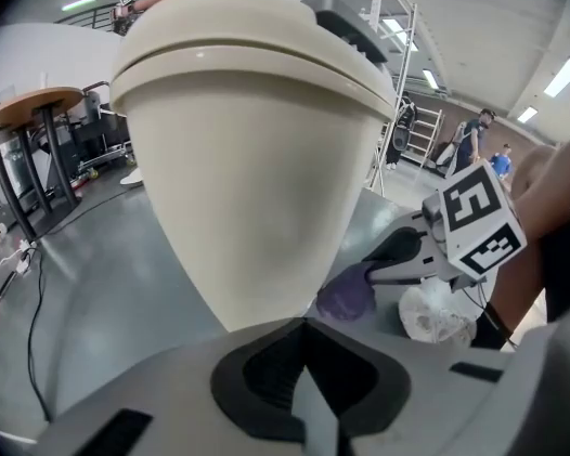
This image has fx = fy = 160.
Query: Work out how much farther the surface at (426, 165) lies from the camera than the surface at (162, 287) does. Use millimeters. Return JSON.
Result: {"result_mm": 3744}
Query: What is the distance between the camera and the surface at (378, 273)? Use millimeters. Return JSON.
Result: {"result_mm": 186}
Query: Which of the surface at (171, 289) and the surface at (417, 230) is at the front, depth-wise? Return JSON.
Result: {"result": "surface at (417, 230)"}
